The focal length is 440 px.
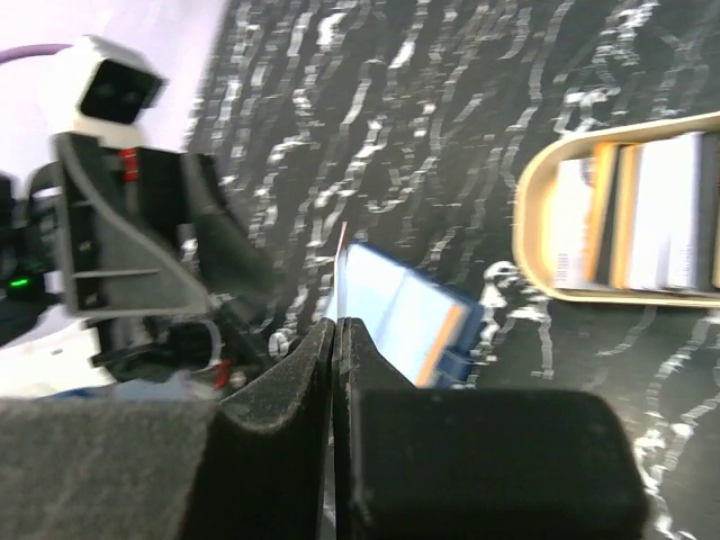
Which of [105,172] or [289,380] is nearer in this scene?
[289,380]

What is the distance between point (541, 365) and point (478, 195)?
13.9cm

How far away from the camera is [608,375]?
28.4 centimetres

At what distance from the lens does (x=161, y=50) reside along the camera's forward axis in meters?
0.645

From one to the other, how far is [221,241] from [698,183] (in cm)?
28.5

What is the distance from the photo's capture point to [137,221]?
0.241 meters

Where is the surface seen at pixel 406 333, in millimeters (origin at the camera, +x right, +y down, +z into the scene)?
(38, 49, 368)

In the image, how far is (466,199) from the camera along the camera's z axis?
14.25 inches

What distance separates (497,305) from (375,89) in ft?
0.812

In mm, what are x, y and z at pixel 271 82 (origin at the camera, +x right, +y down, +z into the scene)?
(-112, -242, 556)

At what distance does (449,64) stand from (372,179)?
121 millimetres

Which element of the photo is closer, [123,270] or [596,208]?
[123,270]

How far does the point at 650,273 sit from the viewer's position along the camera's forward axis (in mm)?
246

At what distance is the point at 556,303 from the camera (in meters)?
0.309

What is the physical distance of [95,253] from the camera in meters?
0.248

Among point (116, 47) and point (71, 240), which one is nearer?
point (71, 240)

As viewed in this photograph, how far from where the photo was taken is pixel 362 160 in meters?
0.442

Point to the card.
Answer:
(340,264)
